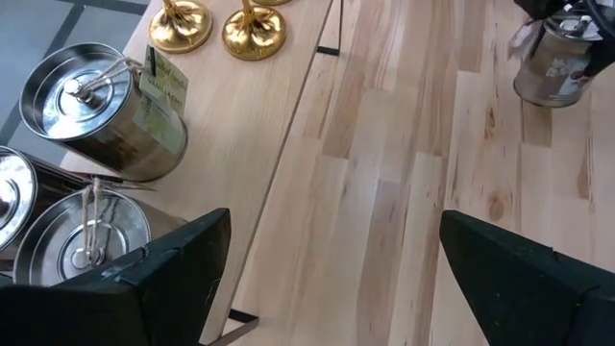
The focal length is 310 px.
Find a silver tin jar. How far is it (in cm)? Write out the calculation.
Position in the image: (110, 124)
Edges: (85, 155), (128, 70)
Size in the image = sqrt((128 - 85)**2 + (155 - 70)**2) = 95 px
Physical size ~ 6.4 cm
Depth = focal length * physical size / size in the image = 310 * 6.4 / 95 = 20.9 cm
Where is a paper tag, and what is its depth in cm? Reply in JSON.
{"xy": [165, 86], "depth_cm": 23.8}
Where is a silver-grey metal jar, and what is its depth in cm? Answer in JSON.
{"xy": [36, 184], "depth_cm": 18.6}
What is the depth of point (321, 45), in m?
0.50
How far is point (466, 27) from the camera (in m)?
0.50
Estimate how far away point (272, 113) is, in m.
0.30
